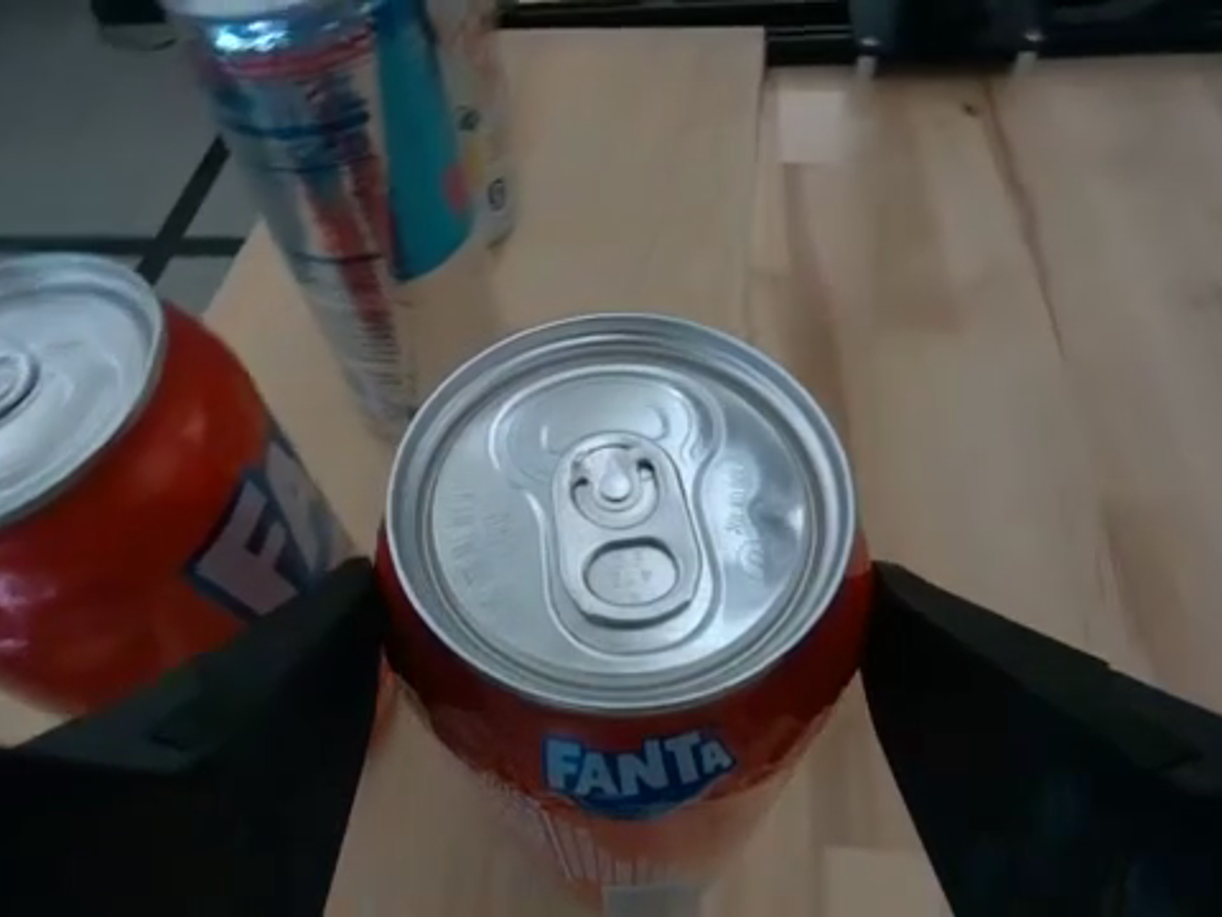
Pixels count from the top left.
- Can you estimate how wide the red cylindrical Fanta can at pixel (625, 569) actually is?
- 61 mm
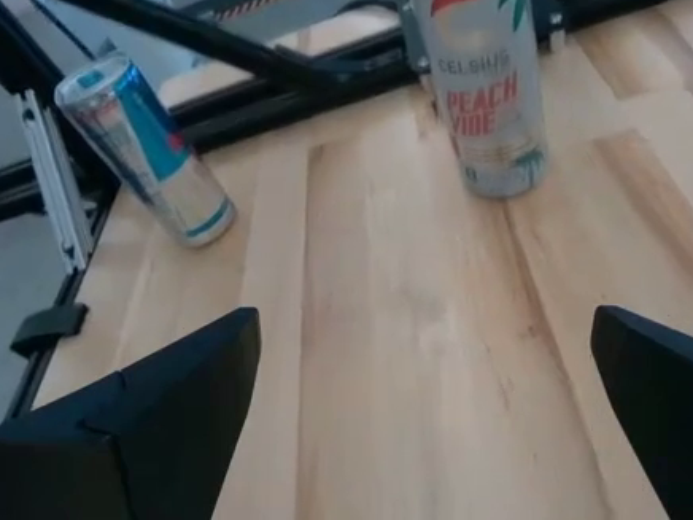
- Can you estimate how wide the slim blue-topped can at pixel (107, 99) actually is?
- 49 mm
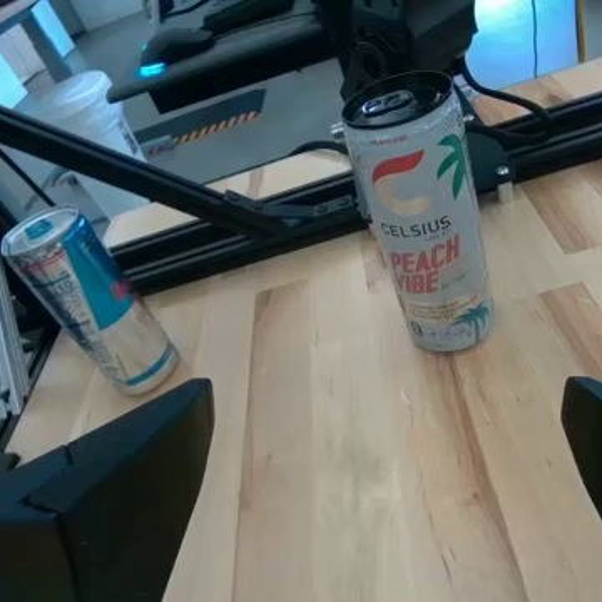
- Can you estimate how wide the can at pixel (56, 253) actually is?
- 50 mm
